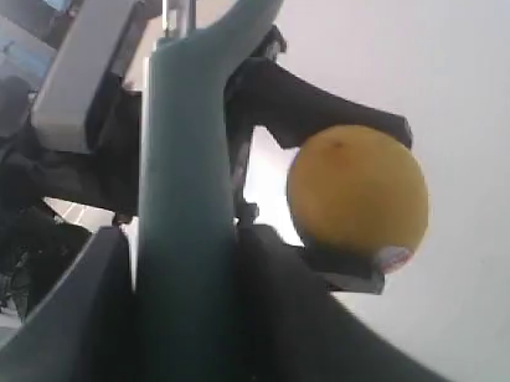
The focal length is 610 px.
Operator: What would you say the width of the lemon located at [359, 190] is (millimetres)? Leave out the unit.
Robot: 55
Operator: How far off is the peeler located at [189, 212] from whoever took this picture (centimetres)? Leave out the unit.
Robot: 10.5
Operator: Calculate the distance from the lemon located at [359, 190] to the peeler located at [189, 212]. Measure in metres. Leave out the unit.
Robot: 0.147
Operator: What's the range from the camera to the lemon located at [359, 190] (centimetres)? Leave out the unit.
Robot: 23.5
